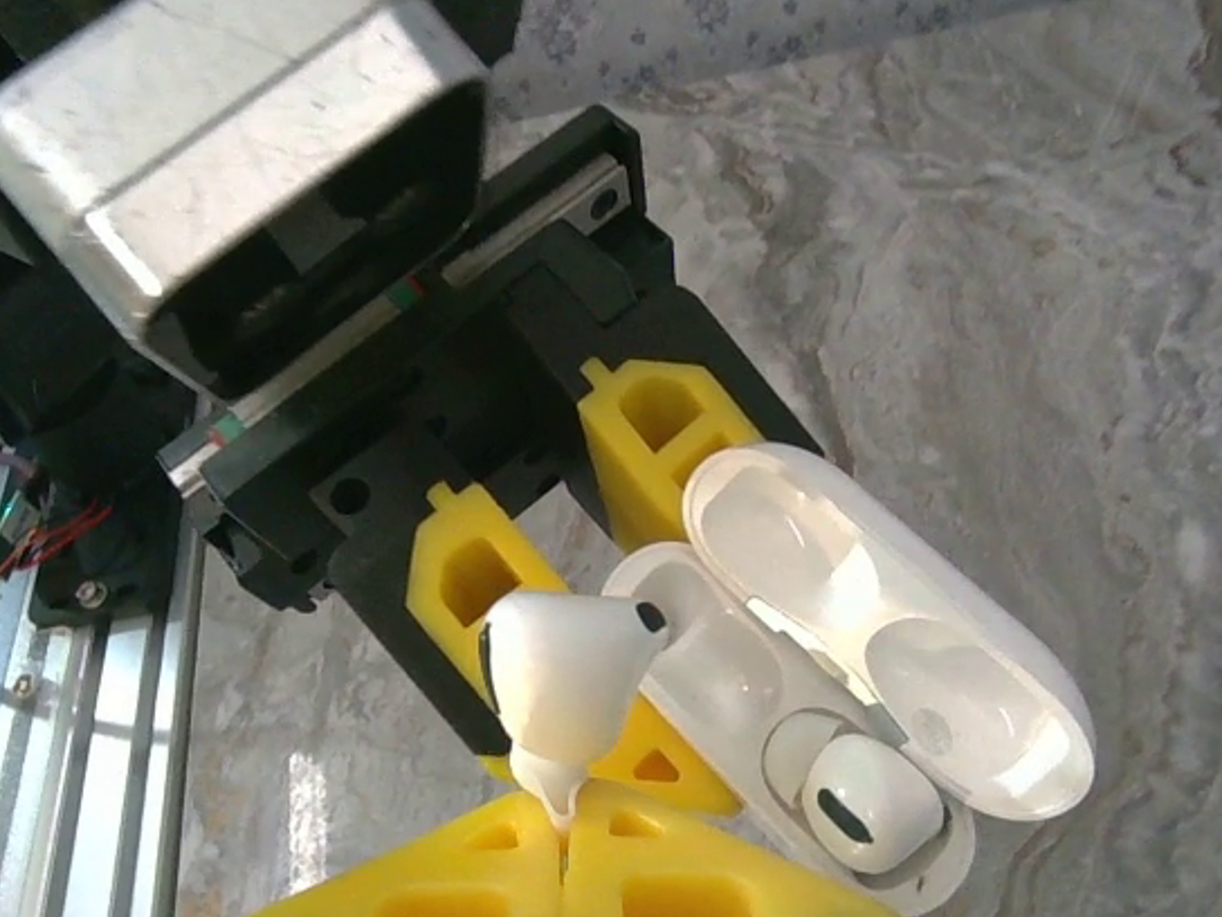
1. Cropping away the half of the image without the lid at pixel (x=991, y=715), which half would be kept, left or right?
Right.
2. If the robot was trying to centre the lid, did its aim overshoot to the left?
Yes.
